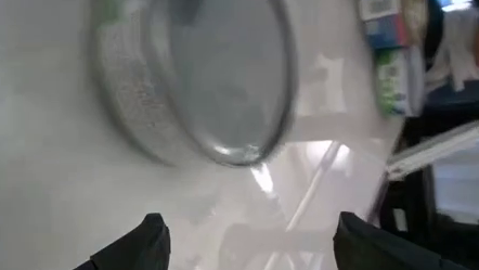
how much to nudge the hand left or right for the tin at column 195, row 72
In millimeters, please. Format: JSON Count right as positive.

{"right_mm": -17}

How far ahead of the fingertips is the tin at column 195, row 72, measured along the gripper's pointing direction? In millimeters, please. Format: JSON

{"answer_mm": 14}

